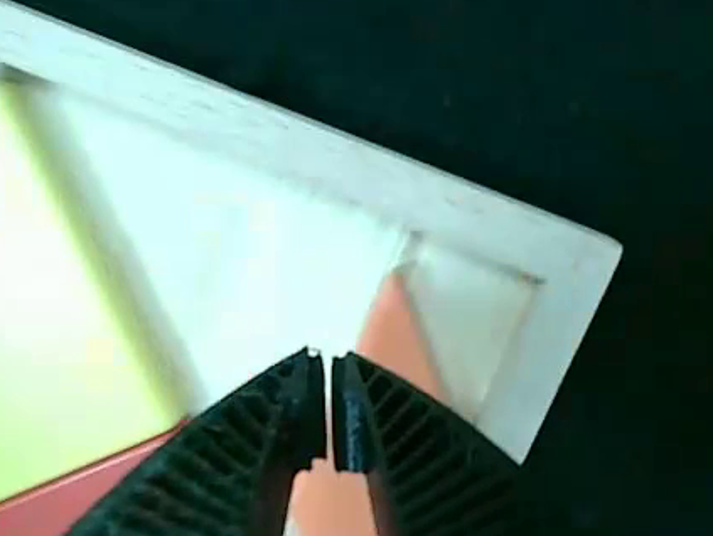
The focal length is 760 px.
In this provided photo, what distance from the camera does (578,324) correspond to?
147mm

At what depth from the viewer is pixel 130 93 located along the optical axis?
0.143 metres

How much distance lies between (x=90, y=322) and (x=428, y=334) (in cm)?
6.7

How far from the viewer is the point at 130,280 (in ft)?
0.496

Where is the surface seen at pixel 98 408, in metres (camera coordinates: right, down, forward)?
(-0.052, 0.029, 0.157)

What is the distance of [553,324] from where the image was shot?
0.481 ft

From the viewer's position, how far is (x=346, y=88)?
0.142 meters

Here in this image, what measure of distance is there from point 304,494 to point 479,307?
0.053m

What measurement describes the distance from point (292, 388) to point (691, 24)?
0.095m

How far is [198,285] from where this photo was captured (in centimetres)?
15.1

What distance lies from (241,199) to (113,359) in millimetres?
42

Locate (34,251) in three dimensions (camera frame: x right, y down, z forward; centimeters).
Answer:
(-6.2, -0.3, 15.0)

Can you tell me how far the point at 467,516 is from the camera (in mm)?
93

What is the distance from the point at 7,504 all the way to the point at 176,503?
0.086 metres

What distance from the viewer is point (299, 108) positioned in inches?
5.63

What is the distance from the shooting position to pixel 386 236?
0.478ft

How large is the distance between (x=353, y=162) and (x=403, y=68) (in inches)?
0.77

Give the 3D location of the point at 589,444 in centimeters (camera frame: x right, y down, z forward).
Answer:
(4.7, 3.5, 15.3)
